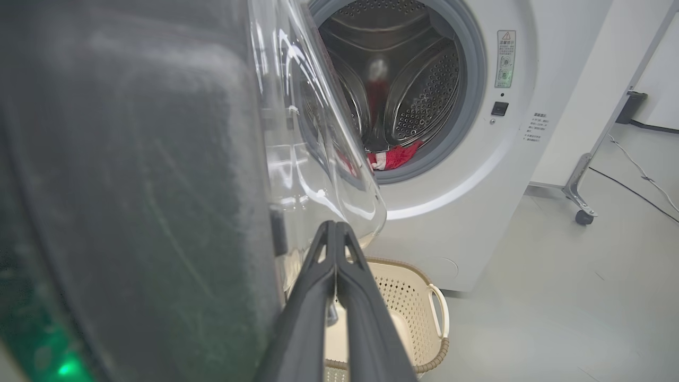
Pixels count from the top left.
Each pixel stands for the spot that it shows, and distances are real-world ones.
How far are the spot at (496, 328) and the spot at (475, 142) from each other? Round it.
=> ~45 centimeters.
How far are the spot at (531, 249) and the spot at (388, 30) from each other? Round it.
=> ~81 centimeters.
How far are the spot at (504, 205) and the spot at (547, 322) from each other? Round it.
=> ~38 centimeters.
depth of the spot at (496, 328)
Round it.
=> ~60 centimeters.
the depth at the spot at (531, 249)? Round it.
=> ~85 centimeters.
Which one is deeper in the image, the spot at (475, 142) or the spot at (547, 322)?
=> The spot at (547, 322).
